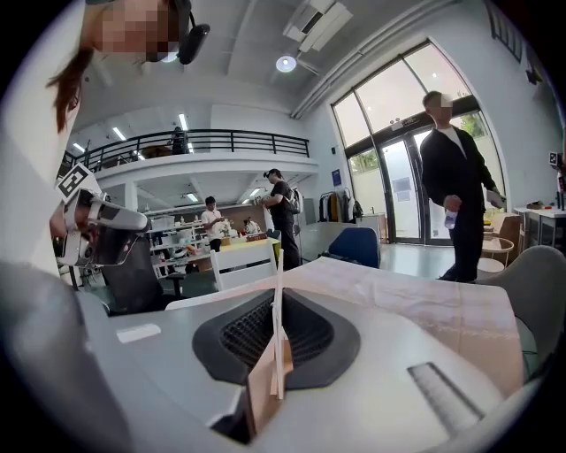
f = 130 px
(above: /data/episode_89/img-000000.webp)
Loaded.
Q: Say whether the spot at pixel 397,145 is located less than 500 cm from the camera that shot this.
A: Yes
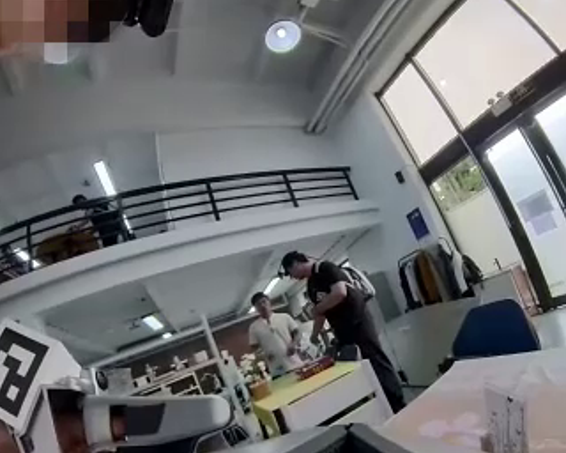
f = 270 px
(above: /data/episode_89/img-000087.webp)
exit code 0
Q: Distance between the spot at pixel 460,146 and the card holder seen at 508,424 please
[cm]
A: 418 cm
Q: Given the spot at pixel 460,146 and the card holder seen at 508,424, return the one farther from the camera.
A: The spot at pixel 460,146
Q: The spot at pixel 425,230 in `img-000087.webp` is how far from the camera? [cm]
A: 379 cm
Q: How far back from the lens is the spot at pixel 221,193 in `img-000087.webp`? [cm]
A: 436 cm
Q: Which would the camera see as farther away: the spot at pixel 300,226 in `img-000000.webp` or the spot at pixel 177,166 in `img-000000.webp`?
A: The spot at pixel 300,226 in `img-000000.webp`
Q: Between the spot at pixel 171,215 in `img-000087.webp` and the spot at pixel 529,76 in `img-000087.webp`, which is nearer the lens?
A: The spot at pixel 529,76 in `img-000087.webp`
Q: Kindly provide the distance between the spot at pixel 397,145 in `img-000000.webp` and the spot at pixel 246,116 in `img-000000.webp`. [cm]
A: 440 cm
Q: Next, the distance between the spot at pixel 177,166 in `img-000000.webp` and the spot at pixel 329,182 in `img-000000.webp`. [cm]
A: 417 cm
